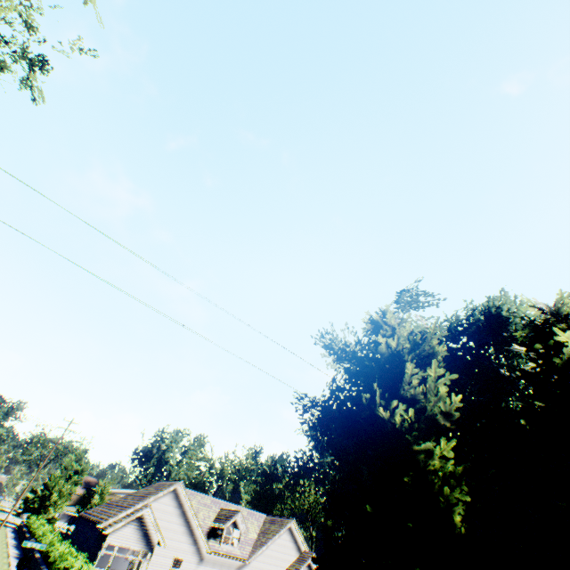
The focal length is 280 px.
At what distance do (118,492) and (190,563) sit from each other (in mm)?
46372

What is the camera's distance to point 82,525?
27906mm

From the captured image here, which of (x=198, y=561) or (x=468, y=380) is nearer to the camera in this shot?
(x=468, y=380)

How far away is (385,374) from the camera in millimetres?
7703

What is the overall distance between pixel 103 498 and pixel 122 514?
2883 cm

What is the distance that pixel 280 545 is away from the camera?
31.8 metres

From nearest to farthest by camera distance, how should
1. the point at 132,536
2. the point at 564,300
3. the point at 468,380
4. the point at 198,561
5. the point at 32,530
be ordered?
the point at 564,300 → the point at 468,380 → the point at 132,536 → the point at 198,561 → the point at 32,530

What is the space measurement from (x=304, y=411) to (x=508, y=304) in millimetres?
8690

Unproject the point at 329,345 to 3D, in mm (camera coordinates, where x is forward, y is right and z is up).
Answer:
(13805, 2179, -2912)

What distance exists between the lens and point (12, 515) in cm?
5522

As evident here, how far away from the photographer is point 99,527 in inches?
940

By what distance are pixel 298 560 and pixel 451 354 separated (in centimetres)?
3524

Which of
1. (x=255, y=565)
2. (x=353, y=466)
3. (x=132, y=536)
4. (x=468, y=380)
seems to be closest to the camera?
(x=353, y=466)

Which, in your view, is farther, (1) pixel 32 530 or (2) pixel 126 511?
(1) pixel 32 530

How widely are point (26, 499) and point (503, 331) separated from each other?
89.4 meters

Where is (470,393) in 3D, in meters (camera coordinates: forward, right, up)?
(9.62, 6.27, -3.65)

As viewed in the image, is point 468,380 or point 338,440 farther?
point 468,380

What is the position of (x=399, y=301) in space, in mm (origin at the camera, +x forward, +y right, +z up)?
(12547, 5038, -725)

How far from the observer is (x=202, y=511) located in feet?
102

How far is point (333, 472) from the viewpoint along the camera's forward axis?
47.2 ft

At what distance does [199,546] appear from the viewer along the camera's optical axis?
1070 inches

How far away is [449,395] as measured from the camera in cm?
957

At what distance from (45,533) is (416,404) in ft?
122
